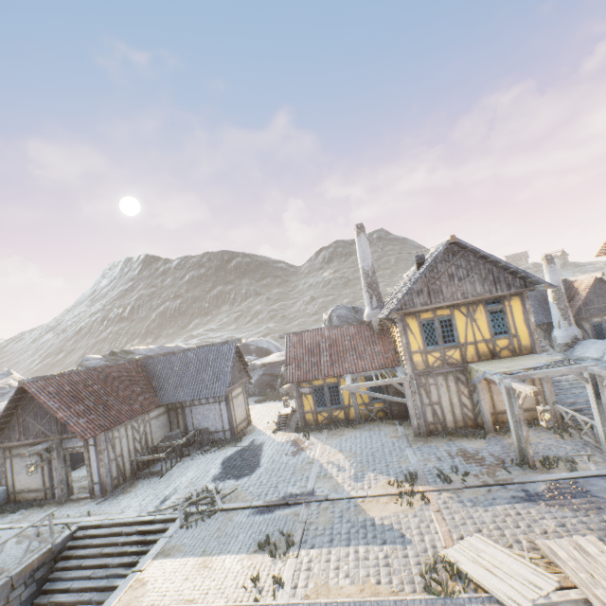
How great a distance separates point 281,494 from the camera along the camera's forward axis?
11547 millimetres

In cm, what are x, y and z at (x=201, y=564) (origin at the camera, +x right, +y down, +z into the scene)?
(-292, 751, 869)

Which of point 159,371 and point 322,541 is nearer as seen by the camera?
point 322,541

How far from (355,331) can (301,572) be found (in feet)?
44.1

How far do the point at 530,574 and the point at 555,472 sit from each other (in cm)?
501

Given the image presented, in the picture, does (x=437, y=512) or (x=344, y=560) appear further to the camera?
(x=437, y=512)

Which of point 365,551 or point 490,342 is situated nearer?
point 365,551

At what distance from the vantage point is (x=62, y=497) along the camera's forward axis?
559 inches

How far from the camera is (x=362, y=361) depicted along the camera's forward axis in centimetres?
1803

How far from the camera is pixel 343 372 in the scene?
1775 centimetres

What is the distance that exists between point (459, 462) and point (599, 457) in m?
4.34

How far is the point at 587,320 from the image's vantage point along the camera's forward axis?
22641 mm

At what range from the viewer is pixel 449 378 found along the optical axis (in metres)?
14.3

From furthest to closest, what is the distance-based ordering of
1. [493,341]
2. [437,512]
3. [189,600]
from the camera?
[493,341] → [437,512] → [189,600]

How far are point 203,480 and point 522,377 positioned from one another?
45.9 ft

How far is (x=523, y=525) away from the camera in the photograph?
796cm

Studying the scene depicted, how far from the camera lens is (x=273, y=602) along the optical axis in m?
6.93

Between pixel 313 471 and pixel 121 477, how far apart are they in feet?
32.1

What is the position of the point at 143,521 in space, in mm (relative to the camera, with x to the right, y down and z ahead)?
(-6055, 8284, 11500)

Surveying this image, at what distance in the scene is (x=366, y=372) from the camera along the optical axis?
1755cm

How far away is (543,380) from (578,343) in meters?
12.6

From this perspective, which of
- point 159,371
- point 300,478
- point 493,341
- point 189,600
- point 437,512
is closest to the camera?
point 189,600

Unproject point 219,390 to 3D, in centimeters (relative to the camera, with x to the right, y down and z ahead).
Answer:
(-504, 527, 1822)
